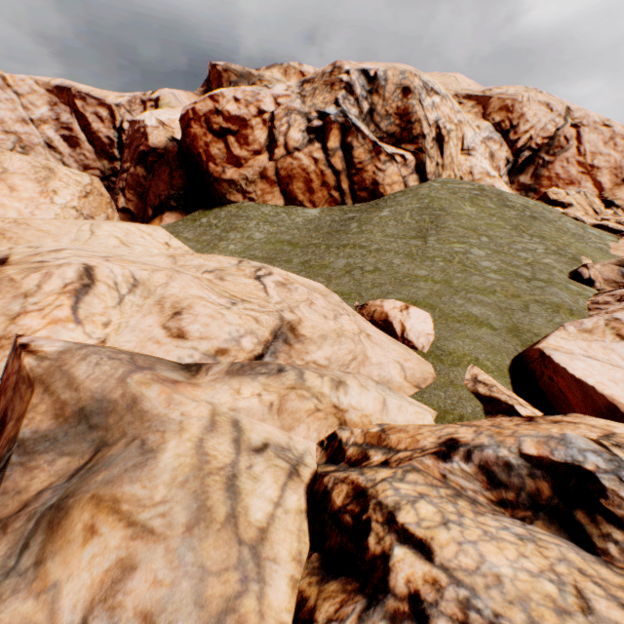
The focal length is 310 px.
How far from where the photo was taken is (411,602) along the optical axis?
2.73 metres

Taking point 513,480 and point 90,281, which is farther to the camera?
point 90,281

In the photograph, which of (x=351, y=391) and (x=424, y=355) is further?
(x=424, y=355)

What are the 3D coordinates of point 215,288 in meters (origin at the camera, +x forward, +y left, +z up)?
(10.97, 3.38, 0.84)

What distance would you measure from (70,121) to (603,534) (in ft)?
212

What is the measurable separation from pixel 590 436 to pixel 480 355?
236 inches

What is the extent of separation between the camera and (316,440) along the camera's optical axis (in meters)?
6.68

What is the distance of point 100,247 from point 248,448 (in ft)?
42.8

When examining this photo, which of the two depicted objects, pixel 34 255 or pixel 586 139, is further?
pixel 586 139

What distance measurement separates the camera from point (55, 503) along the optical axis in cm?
393

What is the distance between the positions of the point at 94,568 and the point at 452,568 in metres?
3.61

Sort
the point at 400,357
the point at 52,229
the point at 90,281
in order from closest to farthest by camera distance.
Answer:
the point at 90,281 < the point at 400,357 < the point at 52,229

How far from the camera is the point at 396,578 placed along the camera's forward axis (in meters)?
2.96

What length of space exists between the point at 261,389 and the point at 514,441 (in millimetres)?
4614

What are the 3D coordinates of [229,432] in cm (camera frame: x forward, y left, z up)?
(563, 149, -217)

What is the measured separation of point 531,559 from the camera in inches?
120

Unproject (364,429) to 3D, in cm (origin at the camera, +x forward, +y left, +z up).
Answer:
(660, -110, -248)

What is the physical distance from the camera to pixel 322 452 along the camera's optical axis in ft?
20.6

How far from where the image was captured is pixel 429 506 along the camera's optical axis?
3.69 meters

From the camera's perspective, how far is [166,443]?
188 inches

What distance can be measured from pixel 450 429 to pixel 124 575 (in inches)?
196

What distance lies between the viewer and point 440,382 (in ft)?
32.5

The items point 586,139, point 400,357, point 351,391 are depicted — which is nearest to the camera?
point 351,391
